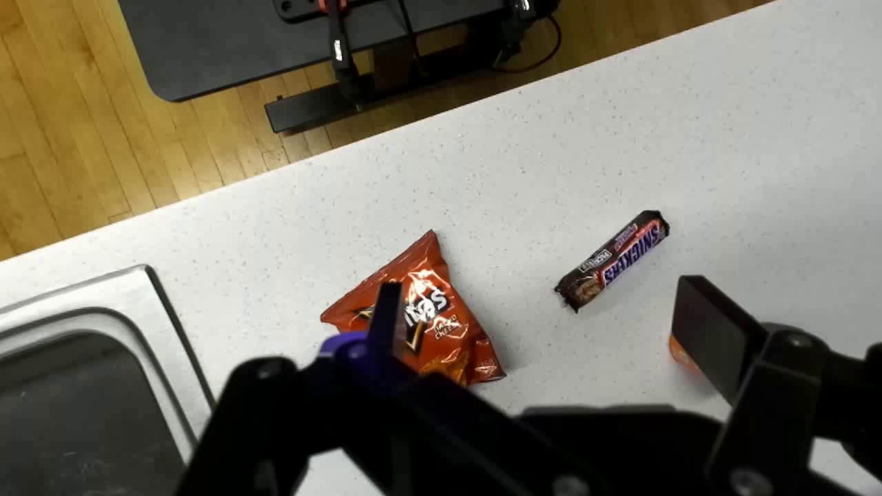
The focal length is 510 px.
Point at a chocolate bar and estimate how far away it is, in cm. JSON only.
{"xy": [641, 235], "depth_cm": 49.3}
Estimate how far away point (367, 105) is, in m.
1.210
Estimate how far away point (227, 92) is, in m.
1.250
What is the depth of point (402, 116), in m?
1.298
